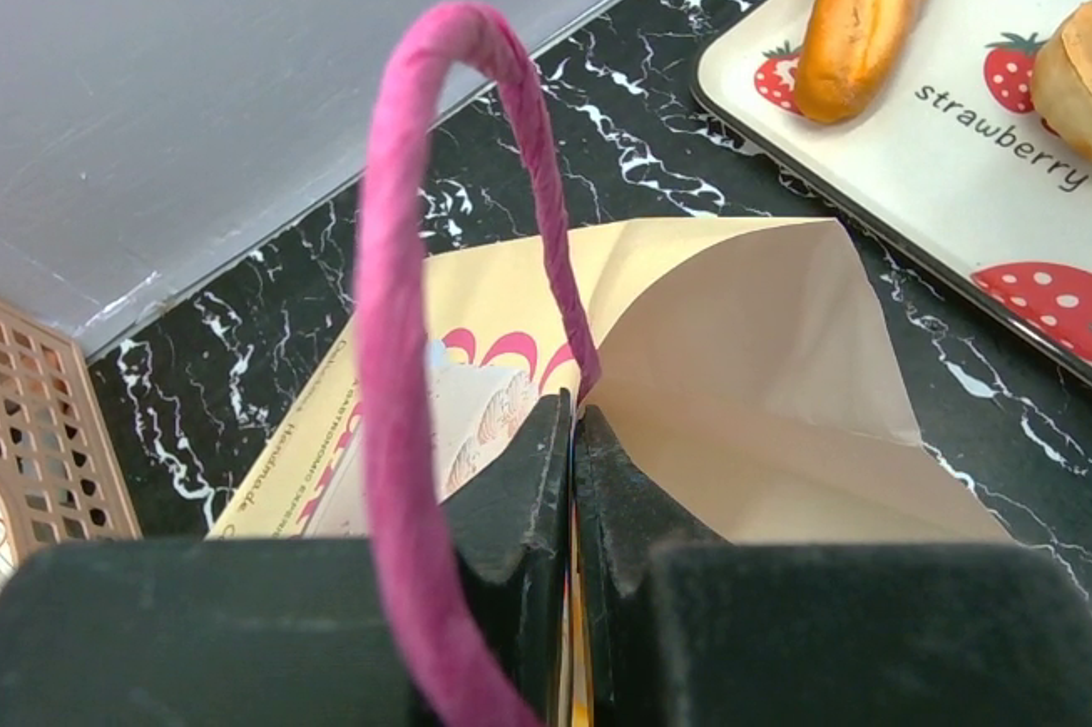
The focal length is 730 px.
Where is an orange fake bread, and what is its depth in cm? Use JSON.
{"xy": [841, 66], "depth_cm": 41.2}
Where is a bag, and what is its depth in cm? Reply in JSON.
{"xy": [738, 376], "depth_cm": 17.1}
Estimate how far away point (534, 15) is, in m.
0.530
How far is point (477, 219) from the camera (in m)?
0.473
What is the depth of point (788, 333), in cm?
17.1
